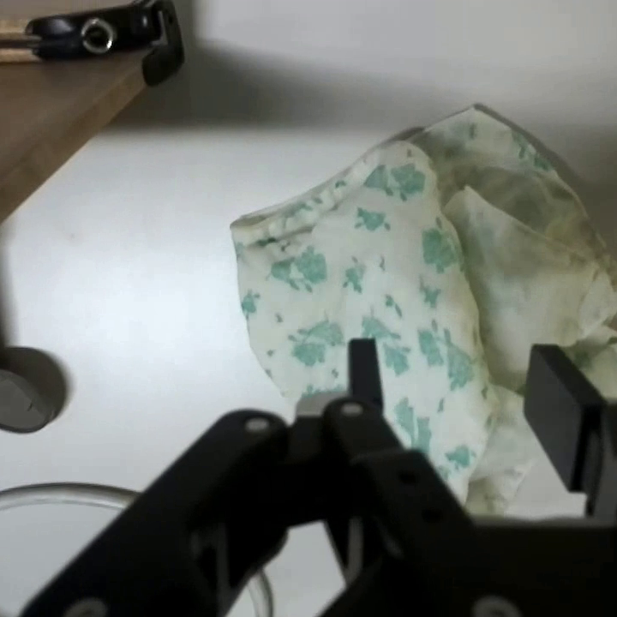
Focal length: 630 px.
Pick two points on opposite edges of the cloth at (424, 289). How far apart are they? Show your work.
Actual size ≈ 15.0 cm
Endpoints: (347, 170), (533, 457)
Size in the image = √((533 - 347)² + (457 - 170)²) = 342 px
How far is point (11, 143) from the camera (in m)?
0.173
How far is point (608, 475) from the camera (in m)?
0.110
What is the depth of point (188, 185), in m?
0.289
